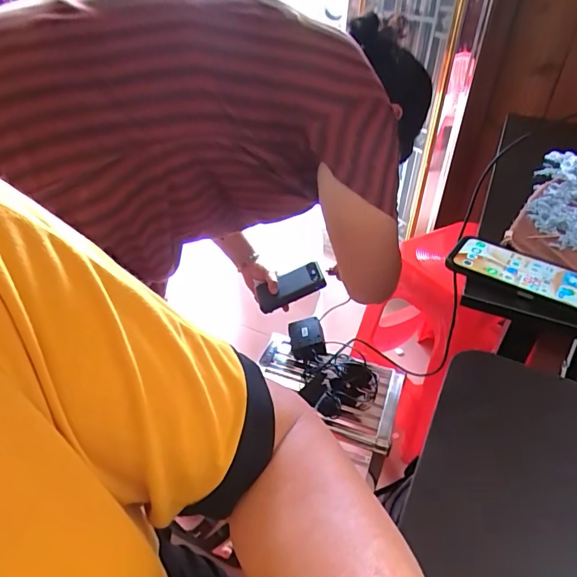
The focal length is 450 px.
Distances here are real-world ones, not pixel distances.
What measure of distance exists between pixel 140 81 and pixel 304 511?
518mm

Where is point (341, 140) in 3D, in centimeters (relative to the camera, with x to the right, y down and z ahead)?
(7.4, -20.9, 62.8)

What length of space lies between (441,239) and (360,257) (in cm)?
52.4

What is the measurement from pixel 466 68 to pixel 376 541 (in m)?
1.640

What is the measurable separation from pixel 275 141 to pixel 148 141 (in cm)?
16.4

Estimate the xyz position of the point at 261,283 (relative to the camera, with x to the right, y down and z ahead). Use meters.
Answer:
(-0.061, -0.011, 1.021)

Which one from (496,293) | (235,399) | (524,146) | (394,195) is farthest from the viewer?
(524,146)

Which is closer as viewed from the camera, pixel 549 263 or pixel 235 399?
pixel 235 399

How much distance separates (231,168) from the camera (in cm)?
61.3

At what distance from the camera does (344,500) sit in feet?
0.804

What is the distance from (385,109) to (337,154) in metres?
0.095

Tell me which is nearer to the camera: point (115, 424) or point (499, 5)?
point (115, 424)

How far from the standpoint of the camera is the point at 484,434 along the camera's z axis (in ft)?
1.165

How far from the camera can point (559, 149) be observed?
2.836 feet

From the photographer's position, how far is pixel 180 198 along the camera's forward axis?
2.010ft

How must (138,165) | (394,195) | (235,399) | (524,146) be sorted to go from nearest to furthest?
(235,399) → (138,165) → (394,195) → (524,146)

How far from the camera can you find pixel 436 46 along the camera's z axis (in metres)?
1.528

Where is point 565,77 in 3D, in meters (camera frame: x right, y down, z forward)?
(0.751, -0.572, 1.212)

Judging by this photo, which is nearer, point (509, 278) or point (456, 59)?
point (509, 278)

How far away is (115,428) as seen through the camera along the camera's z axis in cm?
20.6

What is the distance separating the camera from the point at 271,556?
24.4 cm

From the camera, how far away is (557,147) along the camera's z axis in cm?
86.2

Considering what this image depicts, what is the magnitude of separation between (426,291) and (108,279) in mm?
925
